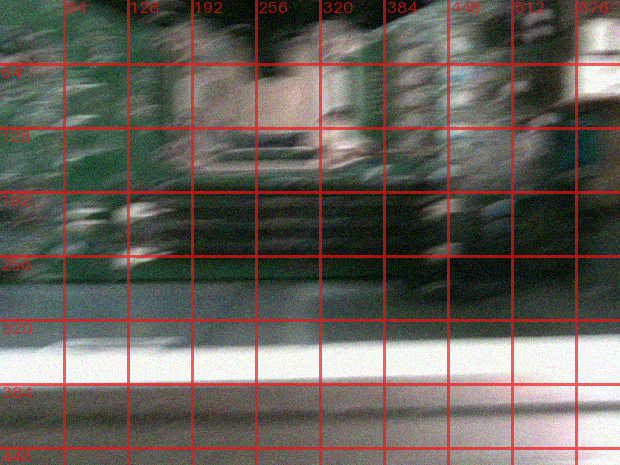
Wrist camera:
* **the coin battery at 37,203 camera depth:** 0.200 m
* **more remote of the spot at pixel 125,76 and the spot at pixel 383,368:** the spot at pixel 125,76
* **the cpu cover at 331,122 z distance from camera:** 0.208 m
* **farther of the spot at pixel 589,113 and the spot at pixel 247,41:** the spot at pixel 589,113
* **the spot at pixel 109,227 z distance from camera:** 0.208 m
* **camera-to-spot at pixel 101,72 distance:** 0.206 m
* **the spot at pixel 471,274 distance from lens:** 0.217 m
